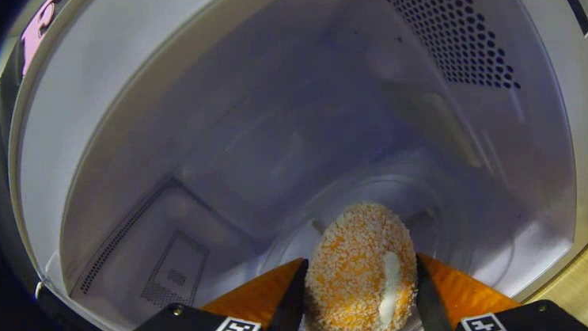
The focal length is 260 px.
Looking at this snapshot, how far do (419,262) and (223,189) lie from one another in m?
0.248

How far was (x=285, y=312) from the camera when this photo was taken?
0.304ft

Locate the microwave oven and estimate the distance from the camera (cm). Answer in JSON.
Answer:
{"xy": [340, 100], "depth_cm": 27.4}

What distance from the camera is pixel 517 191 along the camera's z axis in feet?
0.352

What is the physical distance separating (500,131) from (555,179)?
0.039 m

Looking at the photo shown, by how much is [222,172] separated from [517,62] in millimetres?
303

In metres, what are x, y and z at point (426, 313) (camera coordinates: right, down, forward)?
(0.054, 0.079, 0.085)

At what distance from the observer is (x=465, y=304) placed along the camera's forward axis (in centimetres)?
6.9

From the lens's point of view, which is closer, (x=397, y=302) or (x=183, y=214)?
(x=397, y=302)

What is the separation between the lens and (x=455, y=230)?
148 millimetres

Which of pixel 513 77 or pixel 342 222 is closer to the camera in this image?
pixel 513 77

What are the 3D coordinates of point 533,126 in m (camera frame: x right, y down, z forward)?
(0.089, -0.016, 0.062)

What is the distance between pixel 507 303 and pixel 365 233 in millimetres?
78

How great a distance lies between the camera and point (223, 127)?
0.933 feet

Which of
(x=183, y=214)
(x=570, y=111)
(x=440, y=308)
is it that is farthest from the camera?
(x=183, y=214)

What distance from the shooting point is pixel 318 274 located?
0.119 metres

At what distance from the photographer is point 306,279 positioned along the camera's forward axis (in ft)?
0.407

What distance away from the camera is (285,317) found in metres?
0.090

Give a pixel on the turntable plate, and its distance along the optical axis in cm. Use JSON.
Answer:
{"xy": [483, 258], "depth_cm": 11.6}
